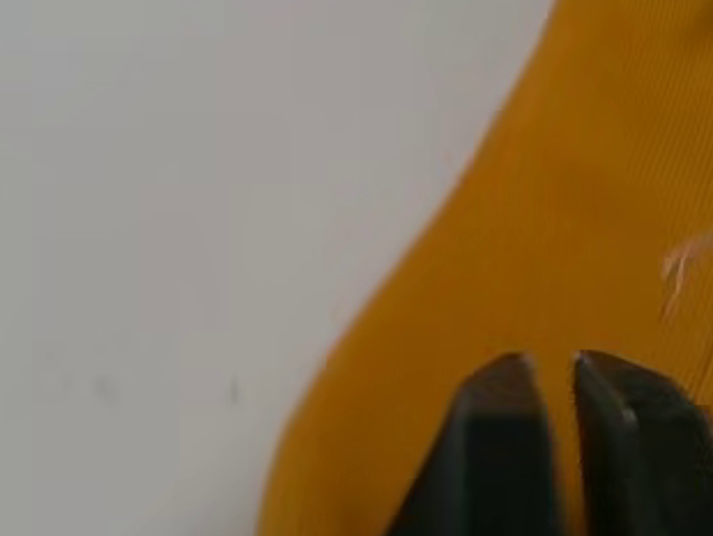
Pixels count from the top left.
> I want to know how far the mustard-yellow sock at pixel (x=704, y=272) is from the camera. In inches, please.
4.9 in
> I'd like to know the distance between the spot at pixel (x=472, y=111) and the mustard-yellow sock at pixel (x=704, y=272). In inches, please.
2.0 in
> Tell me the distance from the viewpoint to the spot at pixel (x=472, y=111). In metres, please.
0.157 m
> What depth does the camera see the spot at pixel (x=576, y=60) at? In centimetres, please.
15.6 cm
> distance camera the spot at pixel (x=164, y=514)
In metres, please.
0.114 m
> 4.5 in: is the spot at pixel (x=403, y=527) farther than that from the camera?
no
